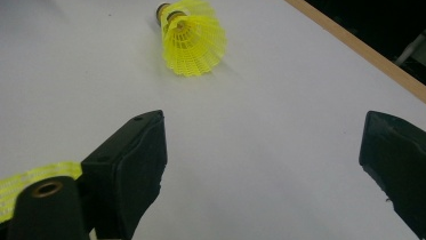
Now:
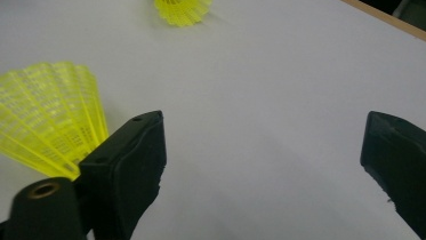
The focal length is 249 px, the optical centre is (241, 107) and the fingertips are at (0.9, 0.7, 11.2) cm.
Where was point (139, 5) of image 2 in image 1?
[148, 43]
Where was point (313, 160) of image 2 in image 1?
out of view
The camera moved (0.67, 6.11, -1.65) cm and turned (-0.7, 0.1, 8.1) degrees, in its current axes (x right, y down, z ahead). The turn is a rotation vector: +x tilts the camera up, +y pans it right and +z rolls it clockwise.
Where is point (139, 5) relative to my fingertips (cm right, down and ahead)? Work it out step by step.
Match in image 1: (148, 43)
Lens distortion: small
Without the rotation = (148, 43) rotated by (0.7, -0.1, -8.1) degrees = (139, 54)
Shift in y = 54 - 5 = 49 px
Pixels from centre = 54 - 107 = -53 px
Depth = (focal length * move down - pixels from centre * move ahead) / shift = (249 * 6.11 - (-53) * (-1.65)) / 49 = (1521.39 - 87.45) / 49 = 1433.94 / 49 = 29.3 cm
Right of the camera = (x - centre x) * depth / focal length = (139 - 241) * 29.3 / 249 = -12.0 cm
Down from the camera = (y - centre y) * depth / focal length = (5 - 107) * 29.3 / 249 = -12.0 cm
Offset = (right, down, depth) - fingertips = (-12.0, -12.0, 29.3) - (0.9, 0.7, 11.2) = (-12.9, -12.7, 18.1) cm
Between the fingers? no
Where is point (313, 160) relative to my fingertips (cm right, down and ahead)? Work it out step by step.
Match in image 1: out of view, so can't triangulate
Estimated depth ~ 18.5 cm
Right of the camera = (x - centre x) * depth / focal length = (313 - 241) * 18.5 / 249 = 5.3 cm
Down from the camera = (y - centre y) * depth / focal length = (160 - 107) * 18.5 / 249 = 3.9 cm
Offset = (right, down, depth) - fingertips = (5.3, 3.9, 18.5) - (0.9, 0.7, 11.2) = (4.4, 3.2, 7.3) cm
Between the fingers? no
